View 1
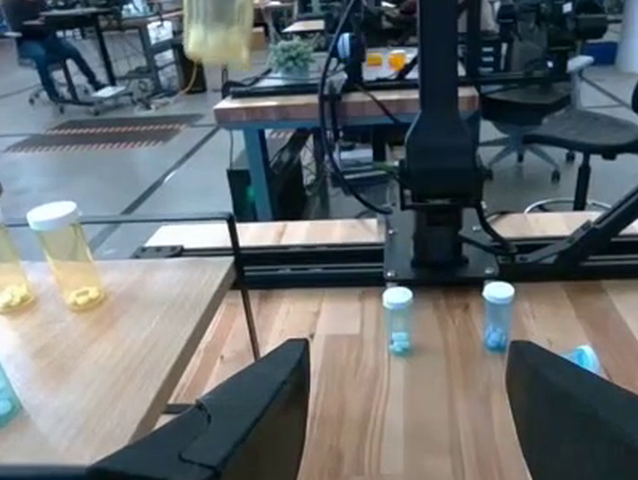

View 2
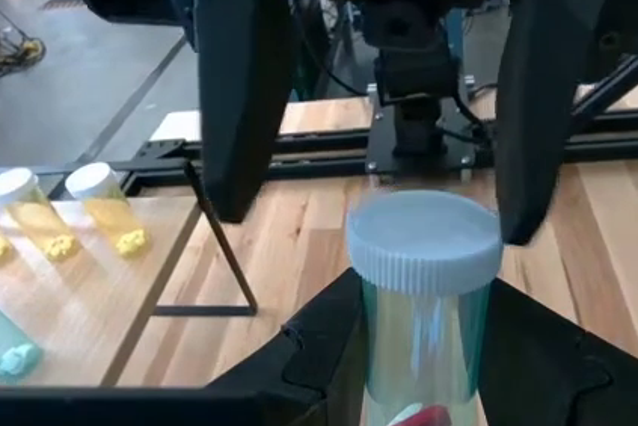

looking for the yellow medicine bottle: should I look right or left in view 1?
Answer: Left.
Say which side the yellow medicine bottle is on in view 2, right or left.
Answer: Left.
